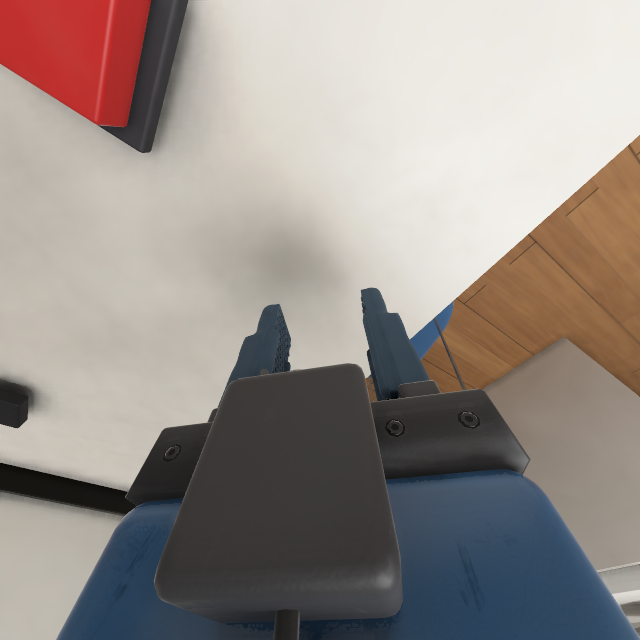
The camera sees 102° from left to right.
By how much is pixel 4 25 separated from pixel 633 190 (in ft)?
5.609

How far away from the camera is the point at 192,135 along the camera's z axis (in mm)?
152

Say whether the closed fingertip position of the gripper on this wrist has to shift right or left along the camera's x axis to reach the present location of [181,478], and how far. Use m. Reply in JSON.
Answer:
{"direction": "left", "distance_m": 0.037}

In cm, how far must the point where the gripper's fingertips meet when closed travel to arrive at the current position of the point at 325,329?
7.8

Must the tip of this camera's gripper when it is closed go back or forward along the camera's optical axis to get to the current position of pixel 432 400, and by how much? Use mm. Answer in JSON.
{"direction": "back", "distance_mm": 90}

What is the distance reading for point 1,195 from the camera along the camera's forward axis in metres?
0.171

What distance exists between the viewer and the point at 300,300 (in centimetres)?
21.7

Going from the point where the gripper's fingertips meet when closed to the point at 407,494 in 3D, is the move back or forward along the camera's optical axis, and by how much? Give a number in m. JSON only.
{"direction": "back", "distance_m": 0.107}

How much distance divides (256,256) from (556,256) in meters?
1.529

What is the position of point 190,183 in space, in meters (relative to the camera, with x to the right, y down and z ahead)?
(-0.085, -0.089, 0.167)

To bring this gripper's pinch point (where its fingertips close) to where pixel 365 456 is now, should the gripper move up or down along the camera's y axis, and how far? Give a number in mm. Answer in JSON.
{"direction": "down", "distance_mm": 23}

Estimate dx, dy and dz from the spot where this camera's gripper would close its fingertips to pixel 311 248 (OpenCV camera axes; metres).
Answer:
(-0.009, -0.051, 0.033)

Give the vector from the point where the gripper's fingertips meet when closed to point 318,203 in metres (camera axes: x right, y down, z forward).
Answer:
(-0.003, -0.076, 0.016)

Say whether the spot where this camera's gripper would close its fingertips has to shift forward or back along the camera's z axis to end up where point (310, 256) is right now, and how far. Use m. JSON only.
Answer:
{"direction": "forward", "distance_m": 0.037}

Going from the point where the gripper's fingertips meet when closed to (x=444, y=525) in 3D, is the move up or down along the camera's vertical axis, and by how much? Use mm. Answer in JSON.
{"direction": "down", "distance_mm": 40}

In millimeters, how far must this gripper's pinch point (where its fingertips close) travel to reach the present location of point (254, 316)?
91

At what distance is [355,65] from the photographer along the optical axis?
0.135 metres

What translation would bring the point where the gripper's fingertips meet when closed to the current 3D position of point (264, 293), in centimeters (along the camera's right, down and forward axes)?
(-4.9, -1.9, 5.5)

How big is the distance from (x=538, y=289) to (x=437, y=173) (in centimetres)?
151.3

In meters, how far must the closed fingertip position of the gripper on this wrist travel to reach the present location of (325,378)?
0.106
